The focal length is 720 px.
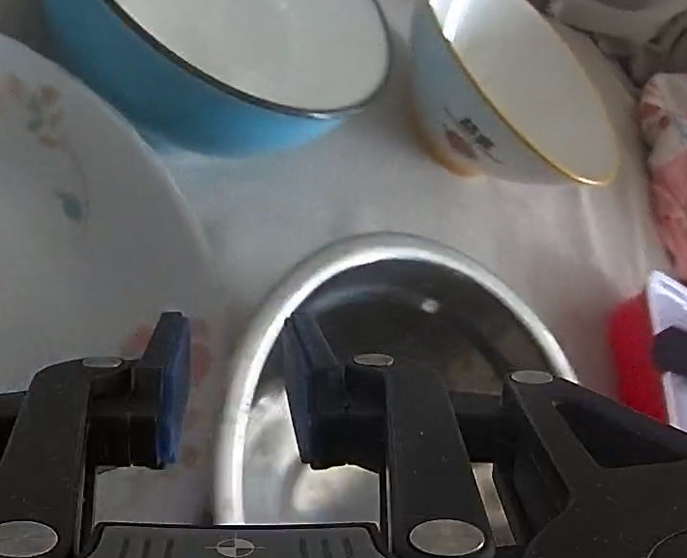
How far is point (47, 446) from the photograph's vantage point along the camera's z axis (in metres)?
0.077

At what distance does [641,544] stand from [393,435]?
0.111 feet

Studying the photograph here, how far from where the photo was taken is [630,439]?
8.6 centimetres

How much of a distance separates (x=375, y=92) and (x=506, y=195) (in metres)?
0.187

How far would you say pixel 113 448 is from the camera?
94 mm

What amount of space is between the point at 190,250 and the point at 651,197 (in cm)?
49.9

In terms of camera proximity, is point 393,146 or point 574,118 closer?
point 393,146

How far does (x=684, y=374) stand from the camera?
10.72 inches

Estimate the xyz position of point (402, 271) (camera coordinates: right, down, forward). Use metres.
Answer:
(0.016, -0.002, 0.201)

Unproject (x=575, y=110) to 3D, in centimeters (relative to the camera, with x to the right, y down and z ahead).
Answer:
(14.1, -9.6, 41.1)

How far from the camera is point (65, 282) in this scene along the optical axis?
0.682ft

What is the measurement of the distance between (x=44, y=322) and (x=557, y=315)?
0.283 metres

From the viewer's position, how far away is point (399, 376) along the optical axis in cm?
10.4

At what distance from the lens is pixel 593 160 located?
0.379 meters

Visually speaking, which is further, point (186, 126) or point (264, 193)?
point (264, 193)

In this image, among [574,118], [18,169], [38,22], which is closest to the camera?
[18,169]

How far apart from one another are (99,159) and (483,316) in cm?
12.5

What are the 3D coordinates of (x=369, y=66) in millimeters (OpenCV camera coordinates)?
(11, -80, 265)

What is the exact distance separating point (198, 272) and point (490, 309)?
0.086 m

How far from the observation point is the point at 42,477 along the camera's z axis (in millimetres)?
71

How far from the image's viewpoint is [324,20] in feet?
0.925

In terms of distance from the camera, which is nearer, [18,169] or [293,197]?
[18,169]

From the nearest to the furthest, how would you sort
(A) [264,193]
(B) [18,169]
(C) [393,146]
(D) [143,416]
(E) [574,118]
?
(D) [143,416]
(B) [18,169]
(A) [264,193]
(C) [393,146]
(E) [574,118]
